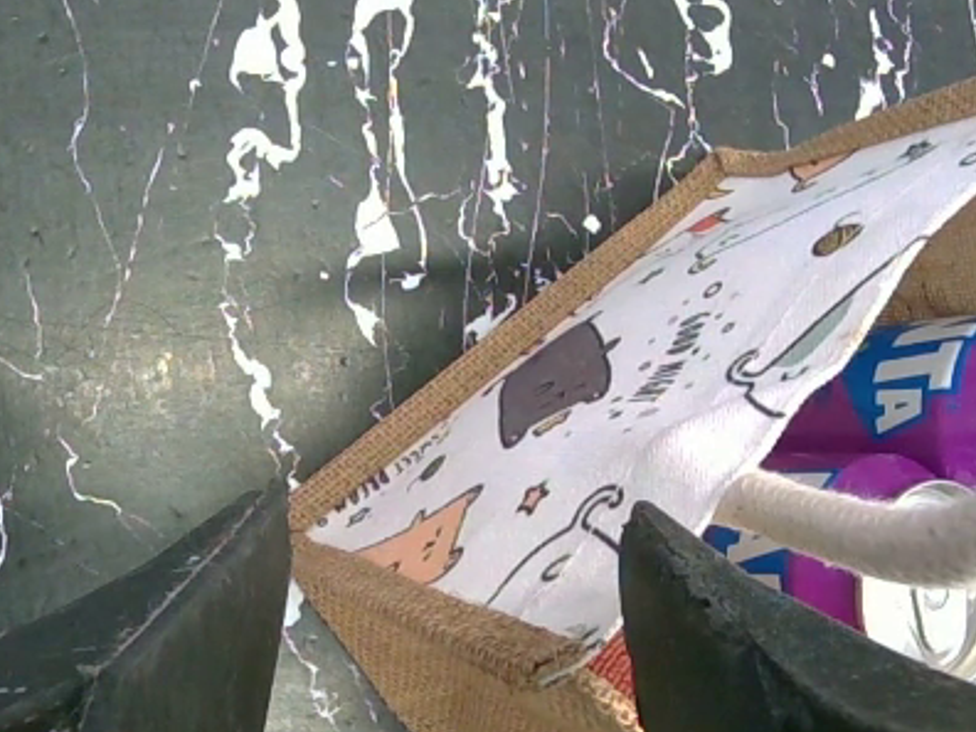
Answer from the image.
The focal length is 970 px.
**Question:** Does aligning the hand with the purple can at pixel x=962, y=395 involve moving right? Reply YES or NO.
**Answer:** YES

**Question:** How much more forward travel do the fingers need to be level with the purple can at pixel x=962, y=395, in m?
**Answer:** 0.09 meters

